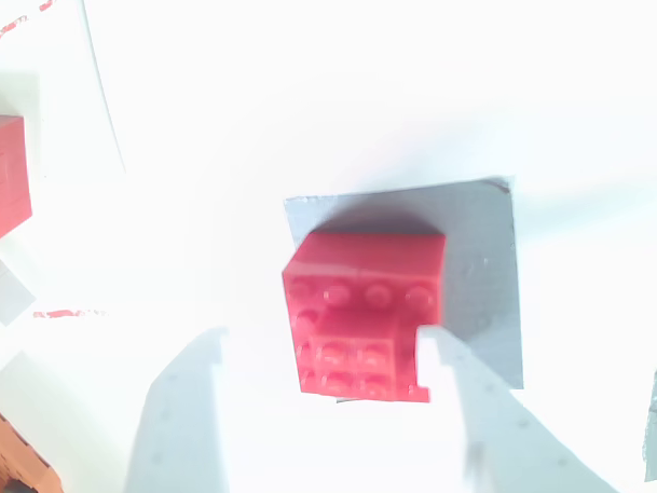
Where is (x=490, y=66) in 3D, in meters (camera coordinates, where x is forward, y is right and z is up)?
(0.112, 0.032, 0.037)

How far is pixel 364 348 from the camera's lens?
0.110 meters

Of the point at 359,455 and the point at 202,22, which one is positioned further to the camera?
the point at 359,455

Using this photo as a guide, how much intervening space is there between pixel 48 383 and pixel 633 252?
0.673 feet

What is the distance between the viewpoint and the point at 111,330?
17.3 centimetres

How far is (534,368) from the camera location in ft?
0.456

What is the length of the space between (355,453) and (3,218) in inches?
4.98

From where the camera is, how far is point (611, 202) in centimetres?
11.6

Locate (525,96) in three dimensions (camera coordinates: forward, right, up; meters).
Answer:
(0.112, 0.040, 0.031)

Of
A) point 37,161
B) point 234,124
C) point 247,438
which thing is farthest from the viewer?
point 247,438

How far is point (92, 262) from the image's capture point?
163 mm

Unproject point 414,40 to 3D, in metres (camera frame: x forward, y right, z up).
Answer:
(0.114, 0.017, 0.042)

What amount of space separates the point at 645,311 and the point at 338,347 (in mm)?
76

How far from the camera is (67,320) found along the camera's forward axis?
0.178 meters

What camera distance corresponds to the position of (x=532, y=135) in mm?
116

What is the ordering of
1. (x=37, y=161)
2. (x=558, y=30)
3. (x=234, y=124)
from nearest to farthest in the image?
(x=558, y=30), (x=234, y=124), (x=37, y=161)

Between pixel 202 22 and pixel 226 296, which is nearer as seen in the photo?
pixel 202 22

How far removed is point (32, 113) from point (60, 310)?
0.221 ft

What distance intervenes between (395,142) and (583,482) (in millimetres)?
82

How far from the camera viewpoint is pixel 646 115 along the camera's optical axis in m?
0.106

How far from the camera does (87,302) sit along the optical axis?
17.1cm

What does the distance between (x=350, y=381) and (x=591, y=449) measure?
0.083 m

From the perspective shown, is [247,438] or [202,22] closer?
[202,22]
